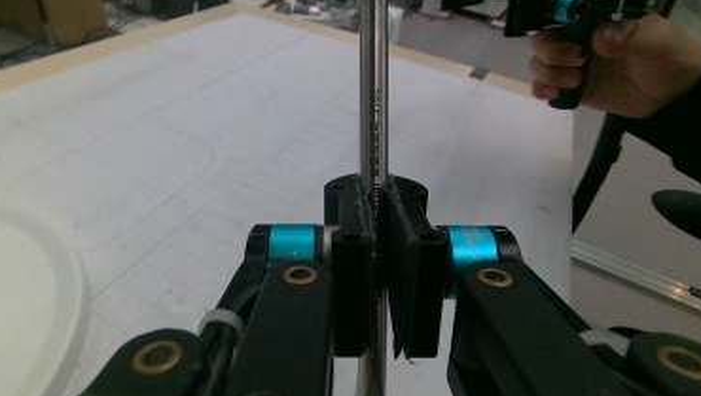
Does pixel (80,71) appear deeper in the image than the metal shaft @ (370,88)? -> yes
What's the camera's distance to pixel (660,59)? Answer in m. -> 0.287 metres
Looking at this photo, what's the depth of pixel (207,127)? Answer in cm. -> 37.0 centimetres
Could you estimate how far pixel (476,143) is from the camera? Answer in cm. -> 42.2 centimetres
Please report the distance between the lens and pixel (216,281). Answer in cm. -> 24.5 centimetres
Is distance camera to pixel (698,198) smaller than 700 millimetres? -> yes
